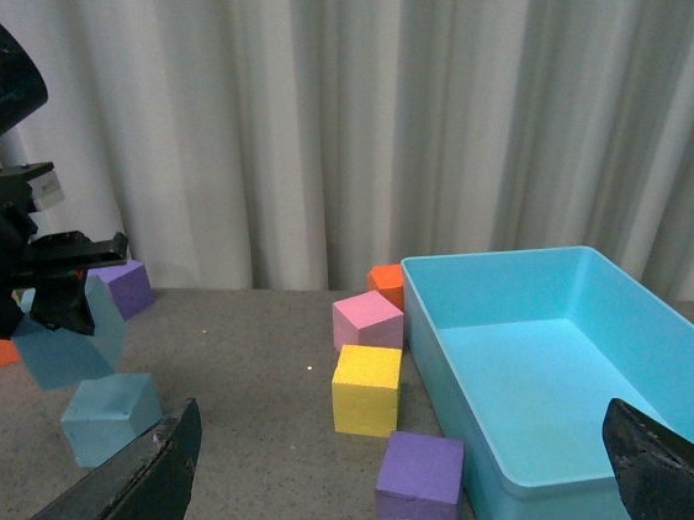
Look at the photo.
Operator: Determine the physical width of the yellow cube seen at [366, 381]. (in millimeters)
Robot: I'd say 60 millimeters.
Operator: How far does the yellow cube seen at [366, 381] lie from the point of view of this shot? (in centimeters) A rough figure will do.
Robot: It's about 44 centimeters away.
